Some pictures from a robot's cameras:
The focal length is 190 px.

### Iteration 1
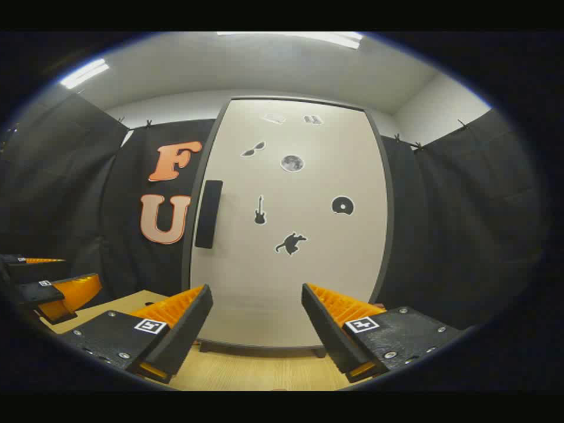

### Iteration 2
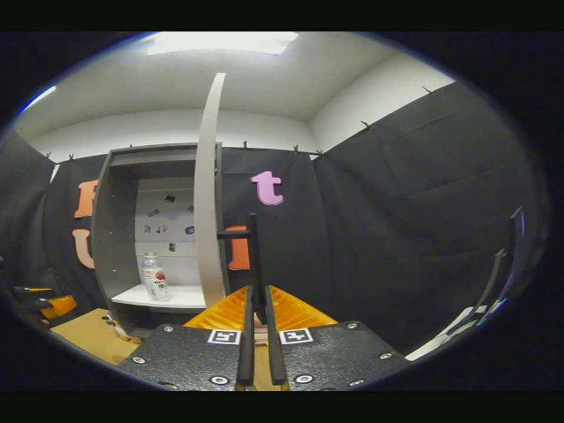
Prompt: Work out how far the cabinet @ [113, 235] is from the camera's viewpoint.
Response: 35.3 cm

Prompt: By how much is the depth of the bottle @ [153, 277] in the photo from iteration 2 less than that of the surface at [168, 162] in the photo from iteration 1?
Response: 59.5 cm

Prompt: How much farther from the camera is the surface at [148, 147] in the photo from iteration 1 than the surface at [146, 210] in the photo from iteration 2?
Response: 36.0 cm

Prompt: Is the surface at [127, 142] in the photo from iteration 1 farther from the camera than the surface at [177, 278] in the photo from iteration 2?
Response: Yes

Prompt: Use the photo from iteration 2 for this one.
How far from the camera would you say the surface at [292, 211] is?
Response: 114.5 cm

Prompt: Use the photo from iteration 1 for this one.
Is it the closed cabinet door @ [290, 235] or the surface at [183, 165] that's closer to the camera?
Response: The closed cabinet door @ [290, 235]

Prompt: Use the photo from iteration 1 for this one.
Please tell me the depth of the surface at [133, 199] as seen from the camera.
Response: 85.6 cm

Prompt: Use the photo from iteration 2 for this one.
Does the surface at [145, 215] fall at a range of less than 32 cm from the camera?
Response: No

